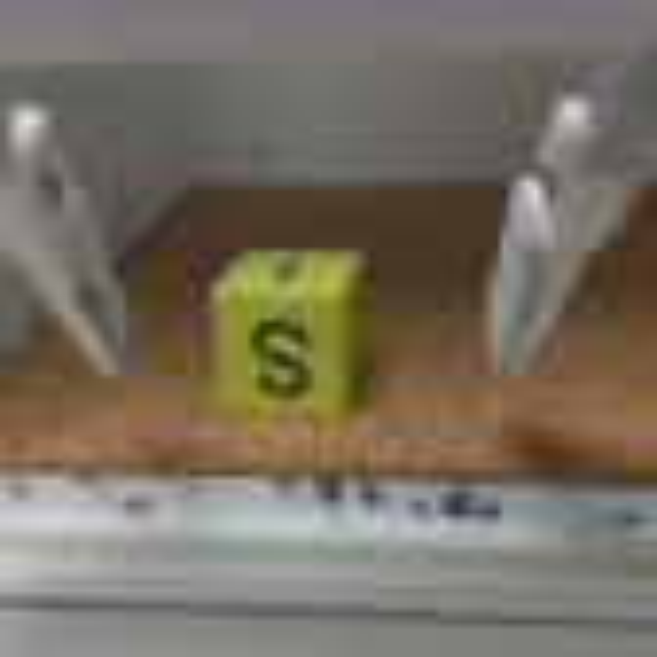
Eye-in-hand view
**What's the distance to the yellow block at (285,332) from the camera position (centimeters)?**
Maybe 21.0 centimeters.

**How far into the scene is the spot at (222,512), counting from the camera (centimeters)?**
Around 20.1 centimeters.

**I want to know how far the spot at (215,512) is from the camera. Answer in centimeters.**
Estimated at 20.2 centimeters.

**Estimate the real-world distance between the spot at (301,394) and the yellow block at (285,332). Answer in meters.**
My estimate is 0.018 meters.

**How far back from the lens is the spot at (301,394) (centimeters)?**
Close to 21.5 centimeters.

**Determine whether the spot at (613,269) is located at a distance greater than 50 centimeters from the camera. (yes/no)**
no

